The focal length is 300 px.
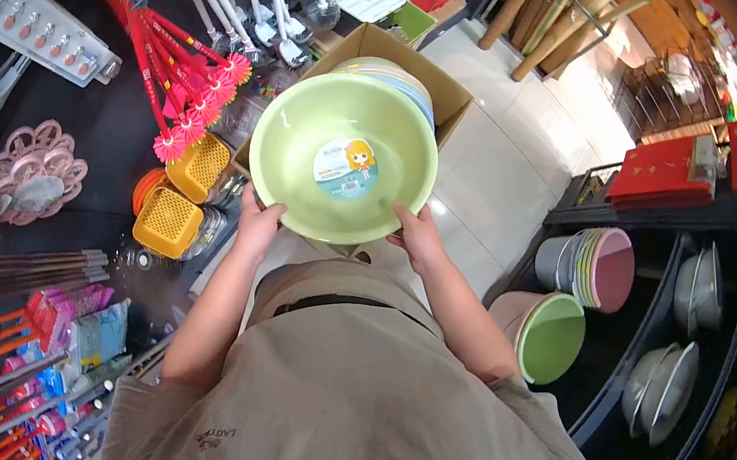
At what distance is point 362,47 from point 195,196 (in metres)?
0.807

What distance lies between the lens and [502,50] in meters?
1.699

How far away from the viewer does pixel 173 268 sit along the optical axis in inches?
42.86

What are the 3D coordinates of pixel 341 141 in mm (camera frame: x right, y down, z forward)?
(-58, -196, 645)

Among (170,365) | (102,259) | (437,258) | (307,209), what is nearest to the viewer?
(170,365)

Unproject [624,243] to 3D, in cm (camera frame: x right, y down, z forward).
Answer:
(111.1, 2.6, 94.8)

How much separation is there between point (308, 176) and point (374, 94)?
222 millimetres

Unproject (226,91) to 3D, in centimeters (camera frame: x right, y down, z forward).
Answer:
(-37.9, -38.9, 69.7)

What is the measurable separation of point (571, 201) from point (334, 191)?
170.7 centimetres

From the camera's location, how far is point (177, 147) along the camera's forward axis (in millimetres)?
645

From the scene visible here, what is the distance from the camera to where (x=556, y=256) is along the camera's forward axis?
1230 millimetres

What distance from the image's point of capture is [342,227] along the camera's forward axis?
0.603 m

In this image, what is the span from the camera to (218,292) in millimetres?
366

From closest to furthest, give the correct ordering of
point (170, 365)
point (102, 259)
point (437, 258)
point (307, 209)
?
point (170, 365) < point (437, 258) < point (307, 209) < point (102, 259)

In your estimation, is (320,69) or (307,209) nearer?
(307,209)

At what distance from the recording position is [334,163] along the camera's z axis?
640 mm

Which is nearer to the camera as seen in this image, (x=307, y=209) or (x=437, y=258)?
(x=437, y=258)

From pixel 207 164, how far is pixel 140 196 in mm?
331

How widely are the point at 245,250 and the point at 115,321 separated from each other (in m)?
0.889

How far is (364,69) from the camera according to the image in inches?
26.00

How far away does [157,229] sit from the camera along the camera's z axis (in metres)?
0.950

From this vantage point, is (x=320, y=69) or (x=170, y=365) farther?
(x=320, y=69)

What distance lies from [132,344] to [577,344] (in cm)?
208.7
